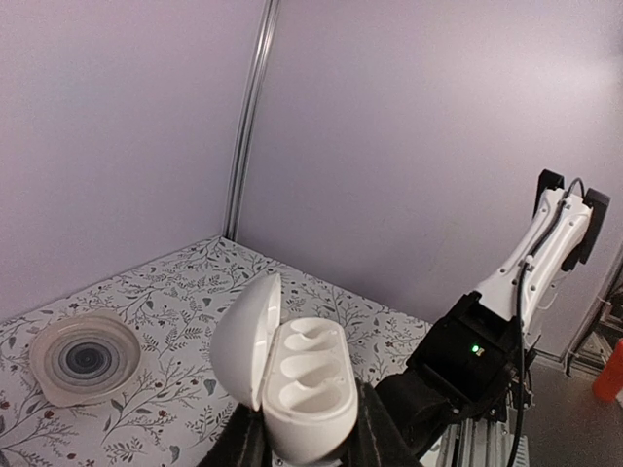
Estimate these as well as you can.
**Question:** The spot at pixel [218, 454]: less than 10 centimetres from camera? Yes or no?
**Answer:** Yes.

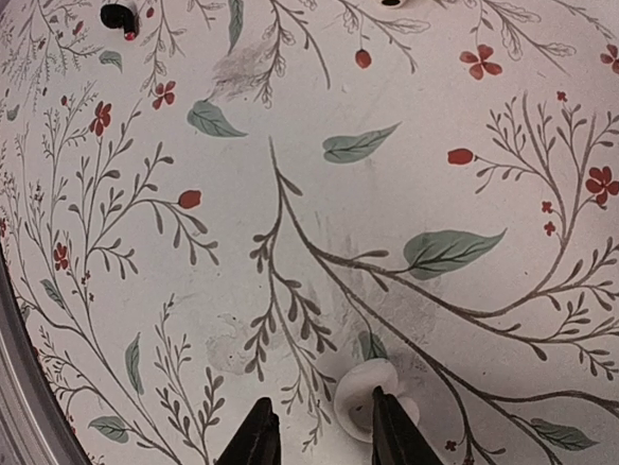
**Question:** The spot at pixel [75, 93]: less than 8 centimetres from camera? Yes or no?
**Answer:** No.

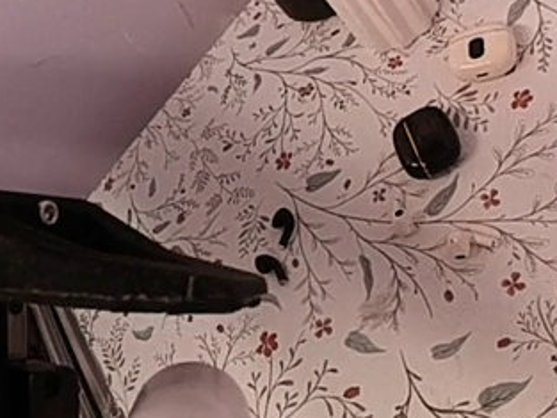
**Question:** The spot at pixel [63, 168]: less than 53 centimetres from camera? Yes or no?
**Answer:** No.

